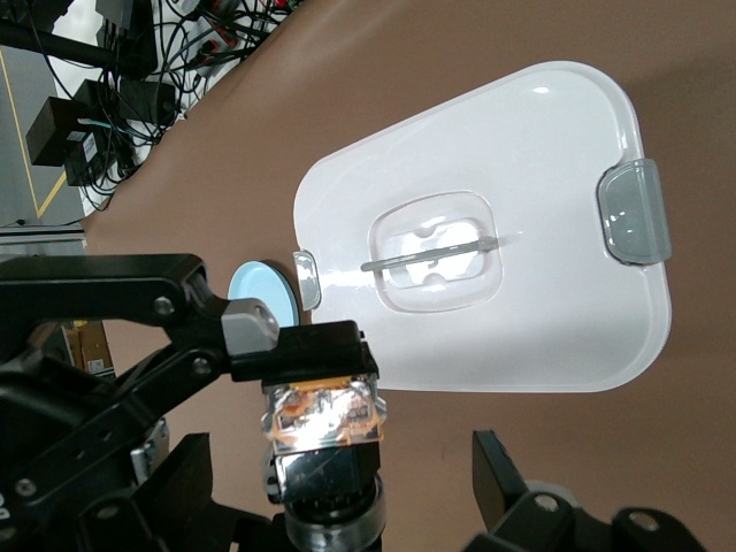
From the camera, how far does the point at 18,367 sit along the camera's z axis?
22.1cm

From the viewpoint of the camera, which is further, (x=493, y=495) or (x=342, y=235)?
(x=342, y=235)

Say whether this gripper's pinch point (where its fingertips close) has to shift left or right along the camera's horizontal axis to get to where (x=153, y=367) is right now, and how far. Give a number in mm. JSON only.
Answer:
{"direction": "left", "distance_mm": 103}

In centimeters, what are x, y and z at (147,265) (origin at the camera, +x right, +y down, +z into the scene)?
(-11.2, -0.6, 22.4)

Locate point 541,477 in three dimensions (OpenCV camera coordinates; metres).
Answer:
(0.192, 0.225, 0.497)

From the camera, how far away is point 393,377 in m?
0.428

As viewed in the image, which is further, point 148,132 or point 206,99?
point 148,132

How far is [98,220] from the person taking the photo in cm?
120.2

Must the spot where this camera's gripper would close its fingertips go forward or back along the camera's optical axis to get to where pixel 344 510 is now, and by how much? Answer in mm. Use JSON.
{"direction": "forward", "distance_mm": 69}

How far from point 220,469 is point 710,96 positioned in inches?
39.33

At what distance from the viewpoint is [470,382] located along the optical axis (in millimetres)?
378

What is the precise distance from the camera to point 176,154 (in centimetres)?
91.3

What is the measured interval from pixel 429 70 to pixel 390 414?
0.453m

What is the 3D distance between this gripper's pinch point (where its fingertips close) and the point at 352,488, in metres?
0.077

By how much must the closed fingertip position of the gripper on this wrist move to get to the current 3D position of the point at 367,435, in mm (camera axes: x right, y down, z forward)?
(9, 20, 62)

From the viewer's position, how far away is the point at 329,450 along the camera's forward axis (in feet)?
0.737

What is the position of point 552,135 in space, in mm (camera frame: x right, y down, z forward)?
(128, -100, 310)

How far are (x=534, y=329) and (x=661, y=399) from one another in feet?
0.613

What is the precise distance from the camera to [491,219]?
347mm

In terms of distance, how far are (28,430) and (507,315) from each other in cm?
30.9

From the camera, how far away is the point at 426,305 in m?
0.393

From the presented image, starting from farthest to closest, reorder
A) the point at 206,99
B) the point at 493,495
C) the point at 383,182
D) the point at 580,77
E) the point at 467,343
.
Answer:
the point at 206,99 → the point at 383,182 → the point at 467,343 → the point at 580,77 → the point at 493,495

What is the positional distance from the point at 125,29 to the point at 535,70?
95.0 cm

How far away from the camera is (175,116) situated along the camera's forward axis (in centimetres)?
90.5

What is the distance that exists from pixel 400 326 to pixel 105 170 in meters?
1.001

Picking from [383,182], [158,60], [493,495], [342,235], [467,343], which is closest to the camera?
[493,495]

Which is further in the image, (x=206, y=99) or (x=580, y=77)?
(x=206, y=99)
